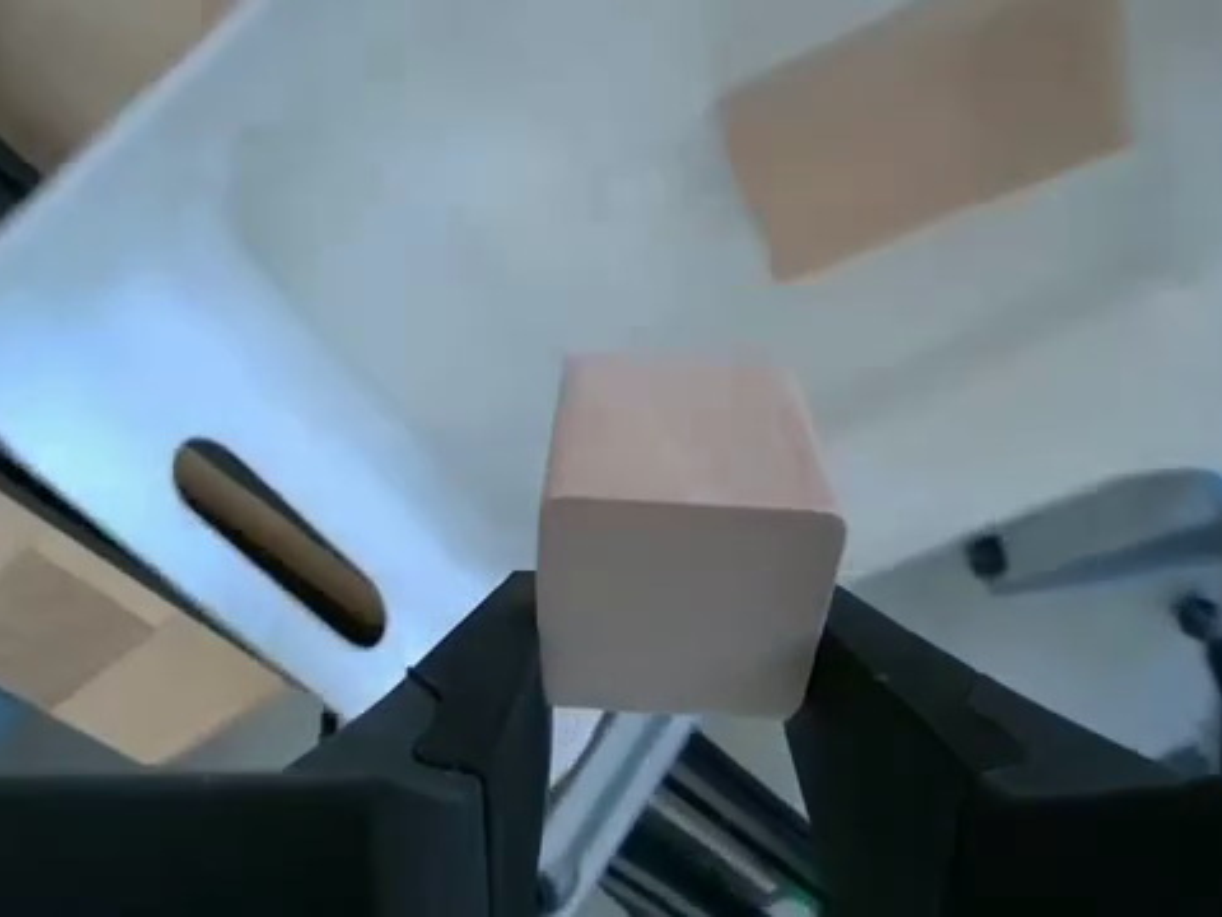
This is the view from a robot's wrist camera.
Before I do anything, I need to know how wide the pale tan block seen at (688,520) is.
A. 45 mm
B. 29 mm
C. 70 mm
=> B
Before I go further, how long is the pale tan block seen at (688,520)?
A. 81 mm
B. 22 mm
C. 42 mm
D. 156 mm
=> C
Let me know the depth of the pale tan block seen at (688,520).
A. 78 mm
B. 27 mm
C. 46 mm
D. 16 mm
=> A
